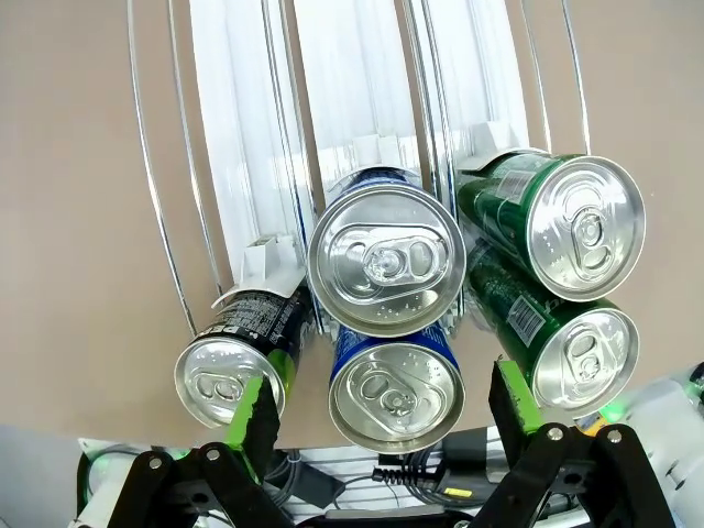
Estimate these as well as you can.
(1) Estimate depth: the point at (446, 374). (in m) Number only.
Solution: 0.138
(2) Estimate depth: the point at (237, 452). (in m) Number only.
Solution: 0.107
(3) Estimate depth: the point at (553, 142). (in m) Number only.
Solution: 0.244
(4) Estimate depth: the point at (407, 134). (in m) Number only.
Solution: 0.242
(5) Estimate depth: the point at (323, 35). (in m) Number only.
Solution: 0.225
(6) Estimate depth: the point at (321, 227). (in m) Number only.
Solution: 0.127
